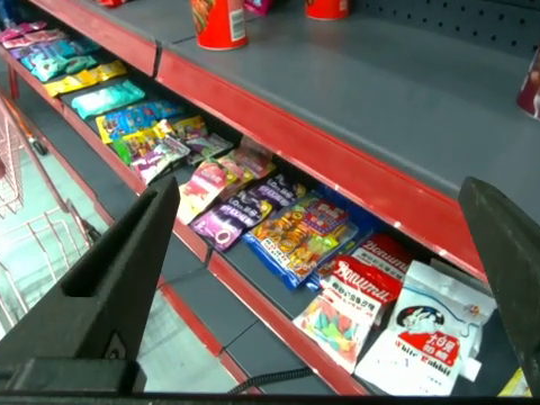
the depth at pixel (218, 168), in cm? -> Around 90.9 cm.
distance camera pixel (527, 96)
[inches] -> Around 12.8 in.
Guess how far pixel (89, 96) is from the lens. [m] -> Around 1.216 m.
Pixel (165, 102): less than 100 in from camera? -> Yes.
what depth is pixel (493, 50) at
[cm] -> Around 44.2 cm.
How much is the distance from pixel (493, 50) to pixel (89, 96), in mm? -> Around 1157 mm.
